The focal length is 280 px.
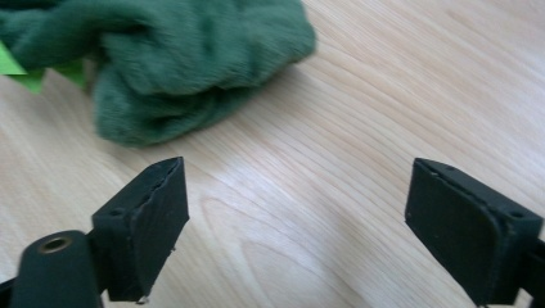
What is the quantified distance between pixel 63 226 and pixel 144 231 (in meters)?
0.082

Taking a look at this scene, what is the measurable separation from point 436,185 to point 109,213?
85 mm

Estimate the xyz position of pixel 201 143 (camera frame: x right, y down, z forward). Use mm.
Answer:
(-36, -5, 143)

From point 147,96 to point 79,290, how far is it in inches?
3.64

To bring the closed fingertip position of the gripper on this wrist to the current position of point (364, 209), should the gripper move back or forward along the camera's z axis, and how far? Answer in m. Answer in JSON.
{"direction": "forward", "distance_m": 0.021}

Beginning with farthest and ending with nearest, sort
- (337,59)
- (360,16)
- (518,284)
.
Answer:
(360,16), (337,59), (518,284)

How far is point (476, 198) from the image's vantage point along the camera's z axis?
68 mm

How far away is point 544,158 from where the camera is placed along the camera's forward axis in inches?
6.14

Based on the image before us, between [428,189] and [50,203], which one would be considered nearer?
[428,189]

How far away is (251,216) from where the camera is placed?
0.420ft

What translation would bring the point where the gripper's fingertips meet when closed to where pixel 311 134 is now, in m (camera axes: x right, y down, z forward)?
(0.013, -0.017, 0.038)

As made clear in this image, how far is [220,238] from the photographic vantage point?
123mm

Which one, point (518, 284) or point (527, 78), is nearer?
point (518, 284)

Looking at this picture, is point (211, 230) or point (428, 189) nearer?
point (428, 189)

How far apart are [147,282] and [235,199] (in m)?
0.066

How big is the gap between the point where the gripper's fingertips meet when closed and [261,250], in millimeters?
39

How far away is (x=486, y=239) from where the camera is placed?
0.063m

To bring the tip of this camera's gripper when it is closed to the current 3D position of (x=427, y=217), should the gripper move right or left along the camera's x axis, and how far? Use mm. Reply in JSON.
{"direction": "right", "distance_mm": 39}

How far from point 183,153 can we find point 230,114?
33 mm

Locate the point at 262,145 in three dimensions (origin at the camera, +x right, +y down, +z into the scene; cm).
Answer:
(-0.5, -0.4, 14.5)

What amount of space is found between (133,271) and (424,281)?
0.118m

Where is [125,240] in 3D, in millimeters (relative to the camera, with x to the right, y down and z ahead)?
(-32, 19, 60)

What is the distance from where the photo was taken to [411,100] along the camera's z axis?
16.7cm

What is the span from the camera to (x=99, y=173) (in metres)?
0.132

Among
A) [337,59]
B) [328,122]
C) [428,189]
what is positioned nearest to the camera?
[428,189]

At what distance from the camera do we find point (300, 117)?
155 mm

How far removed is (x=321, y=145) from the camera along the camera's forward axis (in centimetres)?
14.8
